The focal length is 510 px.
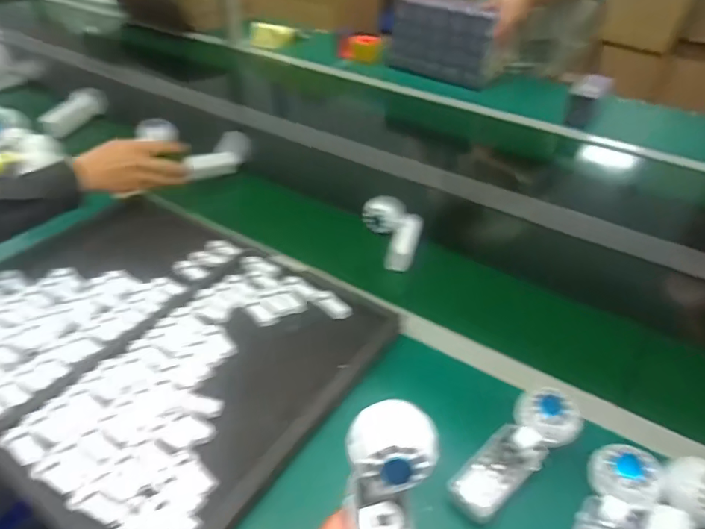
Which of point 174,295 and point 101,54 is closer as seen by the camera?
point 174,295

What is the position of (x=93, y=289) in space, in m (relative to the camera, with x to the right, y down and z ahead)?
(-0.374, 0.037, 0.740)

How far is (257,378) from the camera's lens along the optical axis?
2.110 feet

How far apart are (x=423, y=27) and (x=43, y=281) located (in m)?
1.213

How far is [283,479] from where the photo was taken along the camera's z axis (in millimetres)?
538

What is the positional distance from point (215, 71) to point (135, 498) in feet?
5.534

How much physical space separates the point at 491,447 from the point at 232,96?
1.636 metres

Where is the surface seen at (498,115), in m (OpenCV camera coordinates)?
(0.484, -0.493, 1.670)

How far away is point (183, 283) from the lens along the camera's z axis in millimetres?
755

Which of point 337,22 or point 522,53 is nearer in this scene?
point 522,53

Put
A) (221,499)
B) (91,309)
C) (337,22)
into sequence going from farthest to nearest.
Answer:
1. (337,22)
2. (91,309)
3. (221,499)

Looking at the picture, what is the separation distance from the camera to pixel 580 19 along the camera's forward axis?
1.442 metres

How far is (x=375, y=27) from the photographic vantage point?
1960 mm

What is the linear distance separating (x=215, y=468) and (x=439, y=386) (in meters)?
0.272

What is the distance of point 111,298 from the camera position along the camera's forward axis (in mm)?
723

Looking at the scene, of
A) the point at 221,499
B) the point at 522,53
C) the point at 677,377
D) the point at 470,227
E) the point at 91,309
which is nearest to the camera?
the point at 221,499

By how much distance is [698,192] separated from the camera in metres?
1.343

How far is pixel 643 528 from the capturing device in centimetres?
46.9

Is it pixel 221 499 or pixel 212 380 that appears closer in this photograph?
pixel 221 499

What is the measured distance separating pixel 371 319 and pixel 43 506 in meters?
0.418

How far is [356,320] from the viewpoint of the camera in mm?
705

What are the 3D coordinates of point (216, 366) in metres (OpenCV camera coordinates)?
(-0.172, 0.130, 0.645)

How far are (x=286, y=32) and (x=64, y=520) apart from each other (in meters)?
1.592
